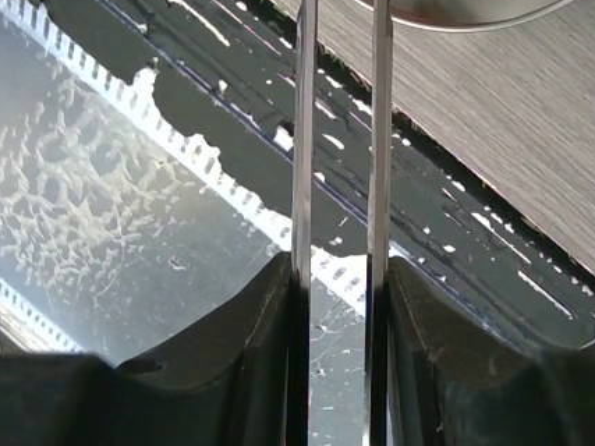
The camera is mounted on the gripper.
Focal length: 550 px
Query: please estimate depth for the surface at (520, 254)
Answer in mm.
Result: 282 mm.
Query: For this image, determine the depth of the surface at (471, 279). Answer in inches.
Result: 12.1 in.
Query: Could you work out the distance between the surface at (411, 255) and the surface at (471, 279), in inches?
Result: 1.4 in.
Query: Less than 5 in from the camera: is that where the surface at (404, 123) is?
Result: No.
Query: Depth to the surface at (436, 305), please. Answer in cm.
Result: 10.1 cm.
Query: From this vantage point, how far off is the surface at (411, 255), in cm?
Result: 31.9 cm.
